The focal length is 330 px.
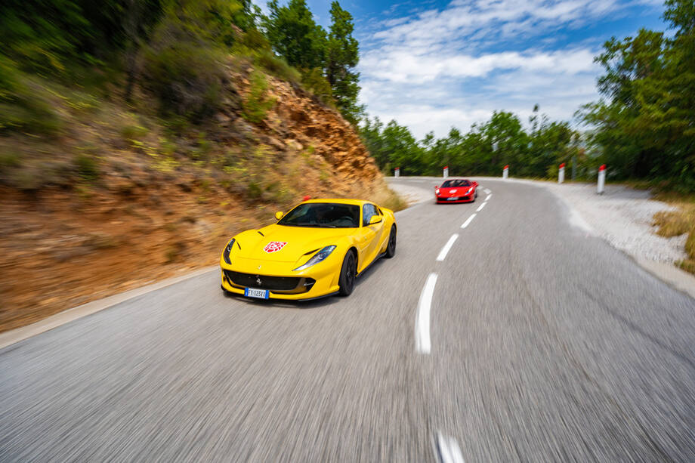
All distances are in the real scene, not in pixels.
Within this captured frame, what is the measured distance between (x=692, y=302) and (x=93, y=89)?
433 inches

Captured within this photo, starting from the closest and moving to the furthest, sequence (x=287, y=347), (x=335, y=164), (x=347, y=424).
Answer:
(x=347, y=424) < (x=287, y=347) < (x=335, y=164)

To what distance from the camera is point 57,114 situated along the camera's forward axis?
5.63m

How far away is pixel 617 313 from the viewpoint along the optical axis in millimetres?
3660

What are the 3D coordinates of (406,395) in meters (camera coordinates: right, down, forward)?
(0.42, 1.17, 2.37)

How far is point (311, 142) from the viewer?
14.0 metres

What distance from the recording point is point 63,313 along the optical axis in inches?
156

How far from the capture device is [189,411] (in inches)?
87.7

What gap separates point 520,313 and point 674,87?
15155 millimetres

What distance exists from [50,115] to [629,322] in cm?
856

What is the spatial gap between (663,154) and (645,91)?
6391mm

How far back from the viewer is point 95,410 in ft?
7.37

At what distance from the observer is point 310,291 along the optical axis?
3.91 meters

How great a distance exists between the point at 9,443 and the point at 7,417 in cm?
33

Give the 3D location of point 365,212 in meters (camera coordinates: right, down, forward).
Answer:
(0.30, -0.32, 5.55)

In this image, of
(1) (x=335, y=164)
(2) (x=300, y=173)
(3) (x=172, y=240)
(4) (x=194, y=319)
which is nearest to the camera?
(4) (x=194, y=319)

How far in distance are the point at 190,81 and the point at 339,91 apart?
19.1m

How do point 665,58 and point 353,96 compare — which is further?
point 353,96

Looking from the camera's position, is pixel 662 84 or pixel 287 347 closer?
pixel 287 347

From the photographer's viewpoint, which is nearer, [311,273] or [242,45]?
[311,273]

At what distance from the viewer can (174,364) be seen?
2.80 m

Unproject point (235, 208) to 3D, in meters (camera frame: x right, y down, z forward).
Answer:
(-2.76, -0.56, 8.18)

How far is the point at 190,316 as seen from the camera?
12.3ft
